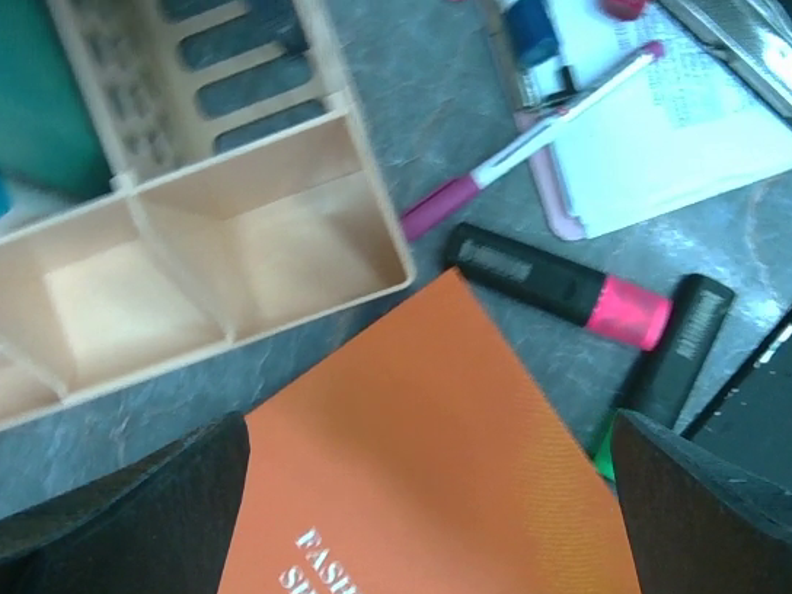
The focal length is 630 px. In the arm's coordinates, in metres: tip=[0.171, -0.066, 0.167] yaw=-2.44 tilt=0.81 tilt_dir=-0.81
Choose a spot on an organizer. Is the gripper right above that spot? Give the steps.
Organizer: at (239, 242)
Where the gripper would land: (446, 370)
Offset right in the image: about -0.101 m
Offset up in the image: about 0.057 m
Image right, in the arm's axes = (cos(yaw), sin(yaw)) = (cos(-2.44), sin(-2.44)) = (-0.764, -0.645)
Image up, in the arm's axes = (-sin(yaw), cos(yaw)) = (0.645, -0.764)
Move = offset right * image right + offset up * image up = -0.101 * (-0.764, -0.645) + 0.057 * (0.645, -0.764) = (0.114, 0.022) m
Goal = tip + move = (0.171, -0.066) + (0.114, 0.022) = (0.285, -0.044) m
Length of the move = sqrt(0.114^2 + 0.022^2) = 0.116 m
Lined up (within 0.02 m)? 0.116 >= 0.02, so no
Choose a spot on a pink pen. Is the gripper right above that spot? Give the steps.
Pink pen: at (459, 191)
Where the gripper would land: (446, 370)
Offset right in the image: about 0.005 m
Offset up in the image: about 0.079 m
Image right, in the arm's axes = (cos(yaw), sin(yaw)) = (cos(-2.44), sin(-2.44)) = (-0.764, -0.645)
Image up, in the arm's axes = (-sin(yaw), cos(yaw)) = (0.645, -0.764)
Move = offset right * image right + offset up * image up = 0.005 * (-0.764, -0.645) + 0.079 * (0.645, -0.764) = (0.047, -0.064) m
Goal = tip + move = (0.171, -0.066) + (0.047, -0.064) = (0.218, -0.130) m
Length of the move = sqrt(0.047^2 + (-0.064)^2) = 0.079 m
Lined up (within 0.02 m)? 0.079 >= 0.02, so no
